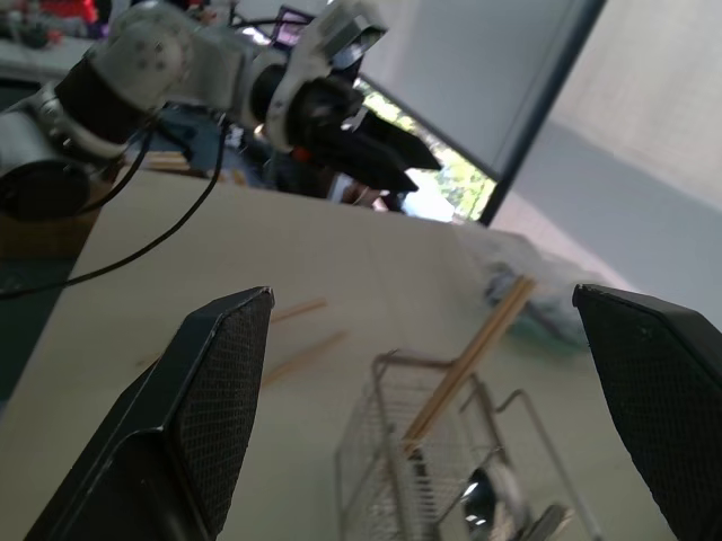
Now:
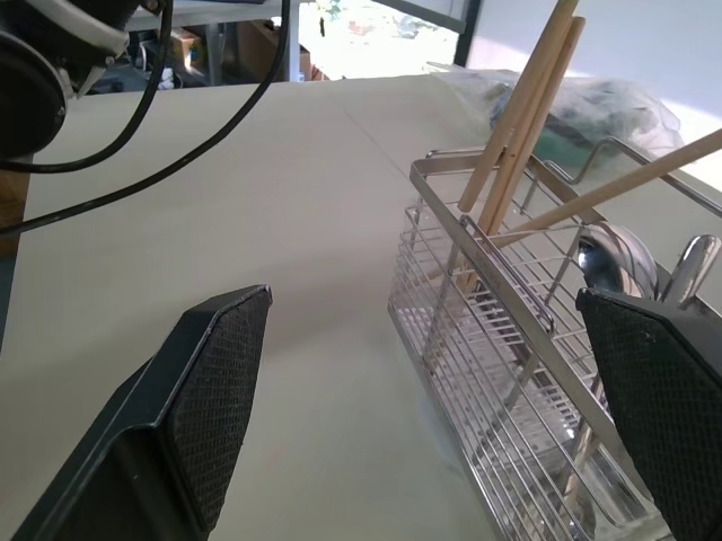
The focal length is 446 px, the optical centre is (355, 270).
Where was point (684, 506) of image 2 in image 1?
on the gripper
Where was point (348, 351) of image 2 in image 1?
[285, 481]
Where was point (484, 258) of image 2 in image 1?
[396, 465]
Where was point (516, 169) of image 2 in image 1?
[457, 384]
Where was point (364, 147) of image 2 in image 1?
[372, 281]
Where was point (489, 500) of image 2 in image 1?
out of view
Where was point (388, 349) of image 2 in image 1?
[320, 490]
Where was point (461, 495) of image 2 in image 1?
out of view
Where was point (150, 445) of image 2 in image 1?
on the gripper
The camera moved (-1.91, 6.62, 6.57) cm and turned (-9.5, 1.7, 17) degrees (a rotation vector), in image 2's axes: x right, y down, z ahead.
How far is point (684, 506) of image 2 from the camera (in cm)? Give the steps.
Same point in image 1: it moves with the camera, so can't triangulate
Depth by eye ≈ 6.7 cm
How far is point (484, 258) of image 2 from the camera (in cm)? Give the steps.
Same point in image 1: (396, 465)
Lens distortion: small
Corrected for the turn = (396, 465) rotated by (9.5, -1.7, -17) degrees = (423, 366)
Parallax in y = 366 - 258 = 108 px
Pixels from centre = 366 - 270 = 96 px
Depth = (focal length × move down - pixels from centre × move ahead) / parallax = (446 × 6.62 - 96 × 6.57) / 108 = (2952.52 - 630.72) / 108 = 2321.8 / 108 = 21.5 cm
